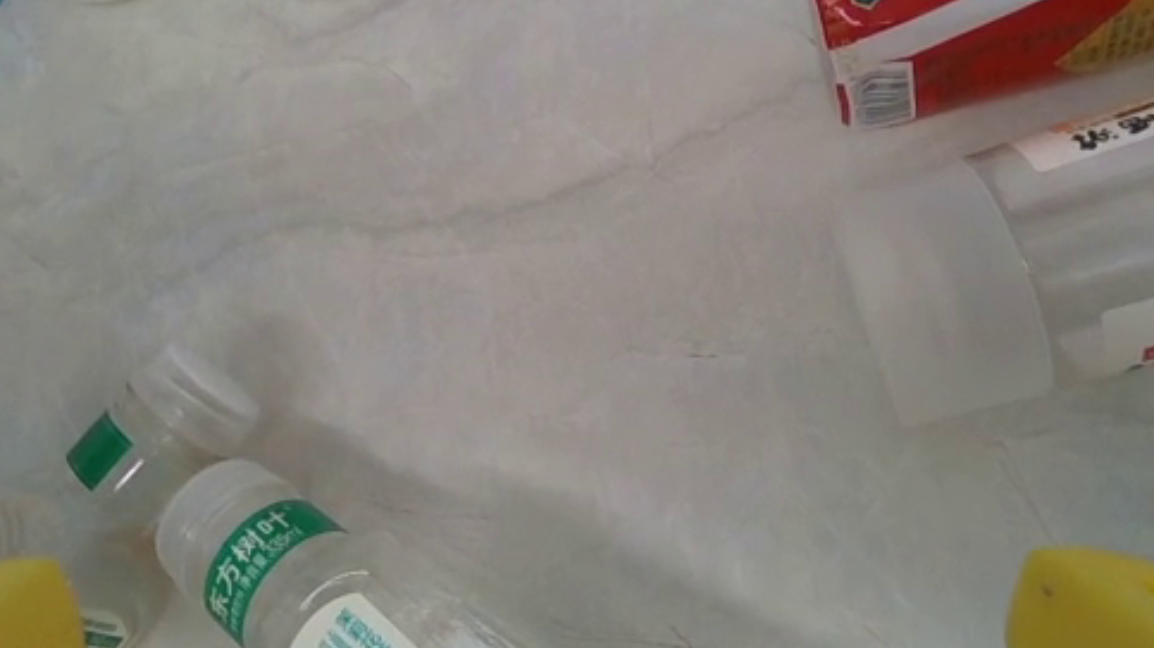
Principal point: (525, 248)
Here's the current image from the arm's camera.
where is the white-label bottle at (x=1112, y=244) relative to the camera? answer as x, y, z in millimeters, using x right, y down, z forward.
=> (121, -1, 192)
